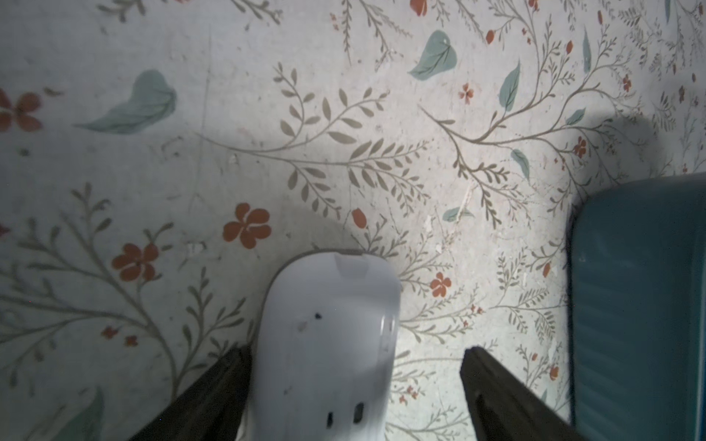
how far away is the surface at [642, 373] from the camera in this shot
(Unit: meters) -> 0.145 m.
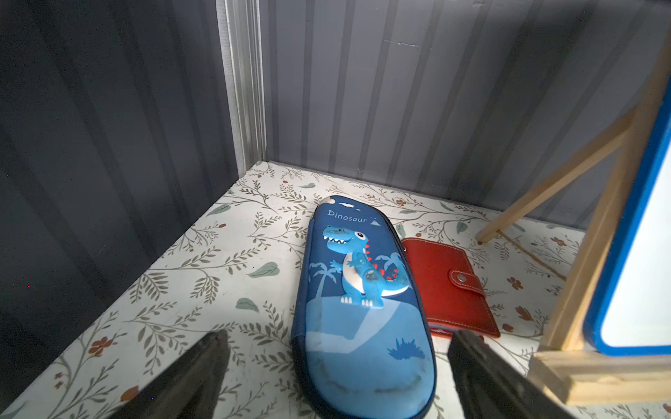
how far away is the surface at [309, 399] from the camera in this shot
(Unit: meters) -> 0.156 m.
